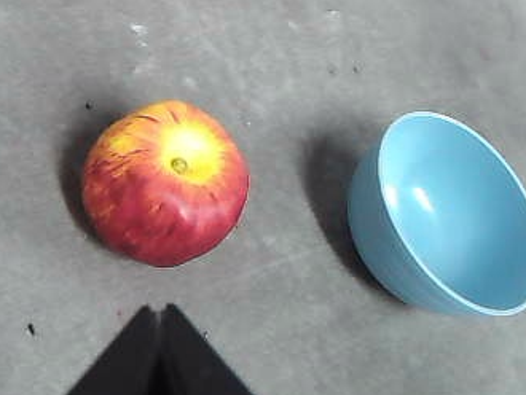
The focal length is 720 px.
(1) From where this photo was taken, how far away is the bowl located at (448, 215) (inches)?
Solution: The camera is 18.2 inches from the bowl located at (448, 215).
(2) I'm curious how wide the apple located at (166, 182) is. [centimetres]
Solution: 7.6 centimetres wide.
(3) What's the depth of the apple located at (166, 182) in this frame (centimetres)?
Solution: Depth: 30.8 centimetres.
